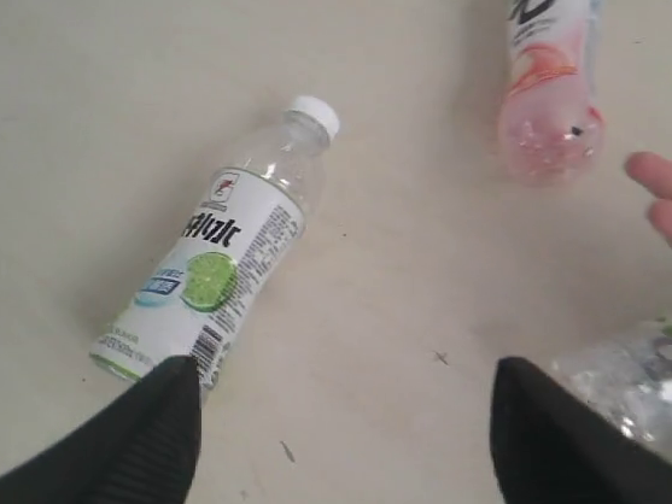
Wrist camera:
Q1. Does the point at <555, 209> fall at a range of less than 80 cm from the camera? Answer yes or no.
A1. yes

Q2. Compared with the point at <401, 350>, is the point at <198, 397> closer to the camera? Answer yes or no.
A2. yes

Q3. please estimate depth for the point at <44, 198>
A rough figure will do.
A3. 46 cm

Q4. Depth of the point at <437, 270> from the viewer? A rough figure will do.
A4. 39 cm

